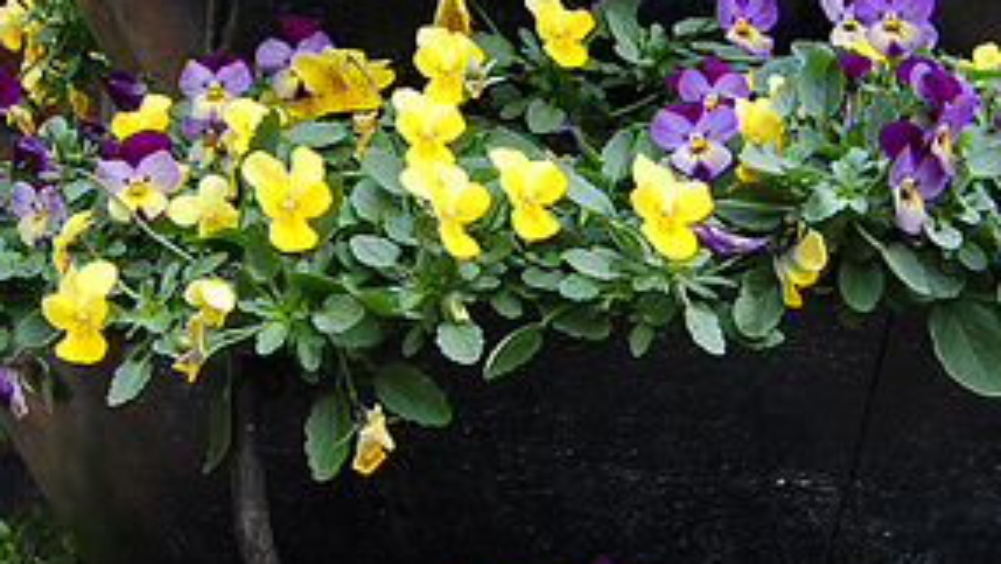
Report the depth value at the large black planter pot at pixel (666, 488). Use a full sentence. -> The large black planter pot at pixel (666, 488) appears at a camera distance of 81.7 centimetres.
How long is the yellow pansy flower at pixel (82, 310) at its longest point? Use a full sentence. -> The longest measurement of the yellow pansy flower at pixel (82, 310) is around 4.0 centimetres.
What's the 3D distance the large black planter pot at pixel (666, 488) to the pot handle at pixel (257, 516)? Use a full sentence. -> A string stretched from the large black planter pot at pixel (666, 488) to the pot handle at pixel (257, 516) would measure 16.5 centimetres.
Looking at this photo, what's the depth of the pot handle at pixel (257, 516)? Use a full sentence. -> Looking through the camera, the pot handle at pixel (257, 516) is about 80.2 centimetres away.
